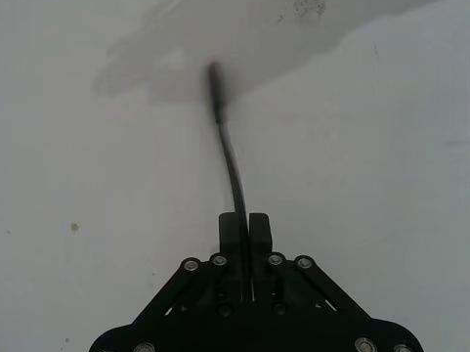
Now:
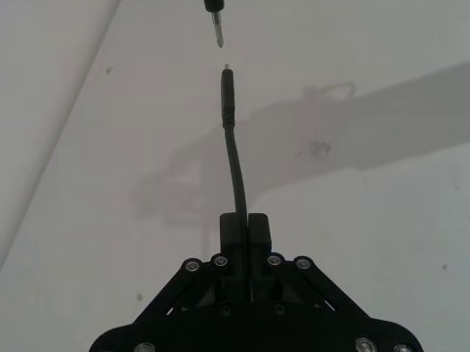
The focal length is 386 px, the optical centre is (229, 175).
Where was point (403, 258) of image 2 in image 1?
[430, 157]
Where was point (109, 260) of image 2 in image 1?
[35, 180]
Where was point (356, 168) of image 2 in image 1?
[362, 34]
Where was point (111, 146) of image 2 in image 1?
[33, 31]
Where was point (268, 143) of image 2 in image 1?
[237, 8]
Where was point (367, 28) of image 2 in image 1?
out of view
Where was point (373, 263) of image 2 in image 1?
[387, 166]
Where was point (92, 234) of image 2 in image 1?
[13, 147]
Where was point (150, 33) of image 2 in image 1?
out of view
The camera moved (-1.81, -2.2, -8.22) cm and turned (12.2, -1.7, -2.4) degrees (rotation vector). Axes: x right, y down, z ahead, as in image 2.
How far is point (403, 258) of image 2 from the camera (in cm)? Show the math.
In image 1: (430, 157)
Lens distortion: small
With the camera's turn undone = (430, 157) rotated by (-12.2, 1.7, 2.4) degrees = (447, 249)
Shift in x = 447 - 403 = 44 px
Pixels from centre = 447 - 229 = 218 px
Depth = (focal length * move right - pixels from centre * move ahead) / shift = (386 * (-1.81) - 218 * (-8.22)) / 44 = (-698.66 - (-1791.96)) / 44 = 1093.3 / 44 = 24.8 cm
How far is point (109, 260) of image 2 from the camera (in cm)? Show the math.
In image 1: (35, 180)
Lens distortion: small
With the camera's turn undone = (35, 180) rotated by (-12.2, 1.7, 2.4) degrees = (43, 255)
Shift in x = 43 - 109 = -66 px
Pixels from centre = 43 - 229 = -186 px
Depth = (focal length * move right - pixels from centre * move ahead) / shift = (386 * (-1.81) - (-186) * (-8.22)) / (-66) = (-698.66 - 1528.92) / (-66) = -2227.58 / (-66) = 33.8 cm
